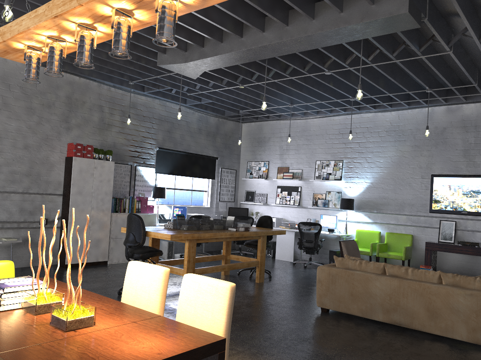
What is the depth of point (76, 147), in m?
7.75
